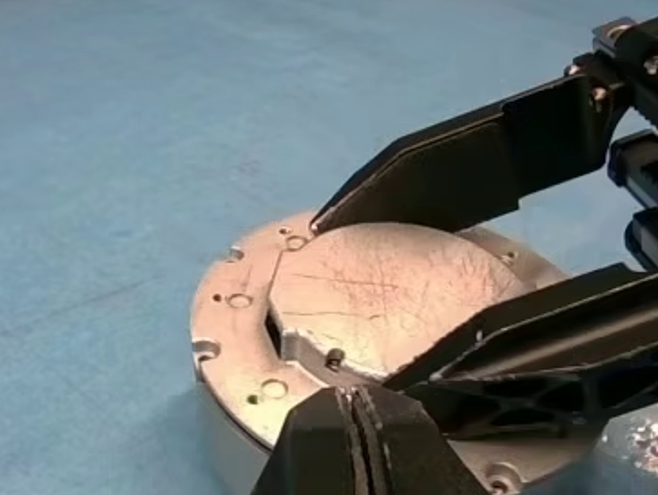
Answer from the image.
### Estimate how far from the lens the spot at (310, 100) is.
0.356 m

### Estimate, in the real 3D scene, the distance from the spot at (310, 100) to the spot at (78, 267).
0.163 m

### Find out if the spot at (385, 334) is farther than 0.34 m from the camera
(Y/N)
N

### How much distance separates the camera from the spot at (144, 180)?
0.283 m

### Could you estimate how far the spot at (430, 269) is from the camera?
0.159 m

